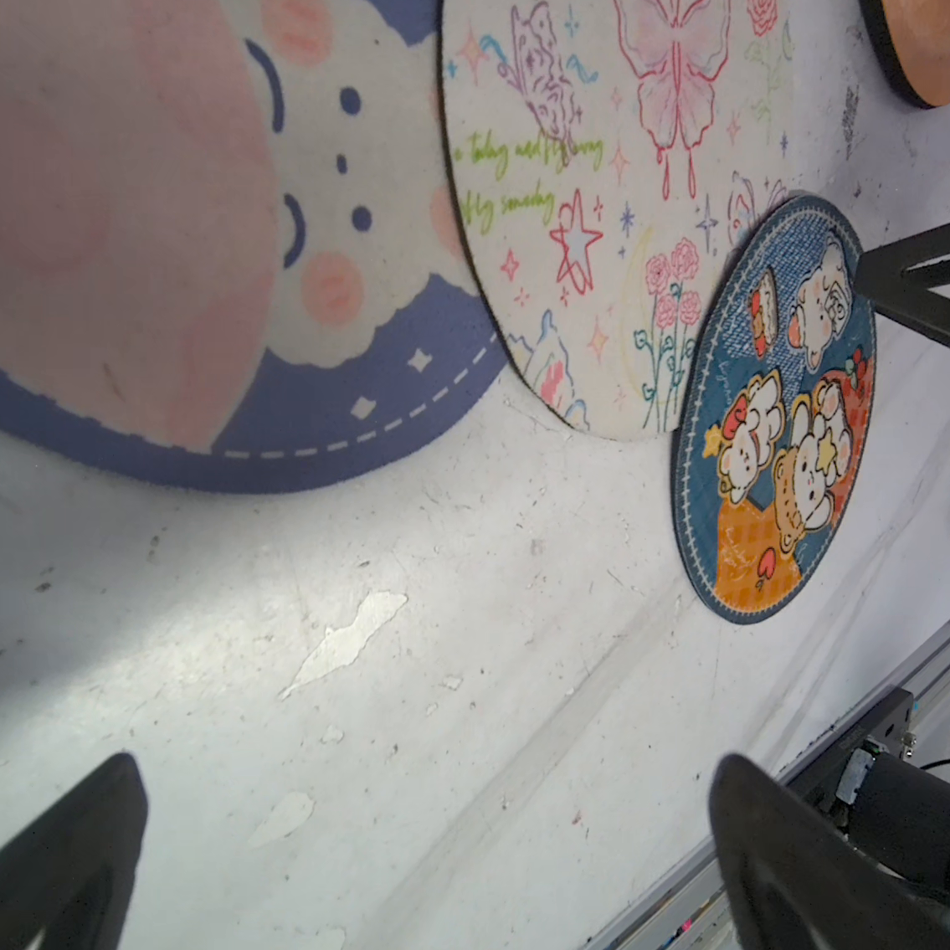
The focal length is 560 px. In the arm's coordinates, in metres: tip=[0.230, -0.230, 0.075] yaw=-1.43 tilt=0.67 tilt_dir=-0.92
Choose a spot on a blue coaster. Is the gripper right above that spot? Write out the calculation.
Blue coaster: pixel (768, 448)
Going straight down, the gripper lands at: (310, 650)
Gap right in the picture ≈ 0.217 m
Gap up in the picture ≈ 0.032 m
Picture right, in the arm's axes = (cos(yaw), sin(yaw)) = (cos(-1.43), sin(-1.43)) = (0.140, -0.990)
Picture up, in the arm's axes = (-sin(yaw), cos(yaw)) = (0.990, 0.140)
Move = gap right * picture right + gap up * picture up = 0.217 * (0.140, -0.990) + 0.032 * (0.990, 0.140) = (0.062, -0.210) m
New position = tip + move = (0.230, -0.230) + (0.062, -0.210) = (0.292, -0.440) m
Distance to move = sqrt(0.062^2 + (-0.210)^2) = 0.219 m
Lined up (within 0.02 m)? 0.219 >= 0.02, so no
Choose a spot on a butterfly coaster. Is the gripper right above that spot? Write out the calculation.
Butterfly coaster: pixel (618, 85)
Going straight down, the gripper lands at: (310, 650)
Gap right in the picture ≈ 0.100 m
Gap up in the picture ≈ 0.143 m
Picture right, in the arm's axes = (cos(yaw), sin(yaw)) = (cos(-1.43), sin(-1.43)) = (0.140, -0.990)
Picture up, in the arm's axes = (-sin(yaw), cos(yaw)) = (0.990, 0.140)
Move = gap right * picture right + gap up * picture up = 0.100 * (0.140, -0.990) + 0.143 * (0.990, 0.140) = (0.156, -0.079) m
New position = tip + move = (0.230, -0.230) + (0.156, -0.079) = (0.386, -0.309) m
Distance to move = sqrt(0.156^2 + (-0.079)^2) = 0.175 m
Lined up (within 0.02 m)? 0.175 >= 0.02, so no
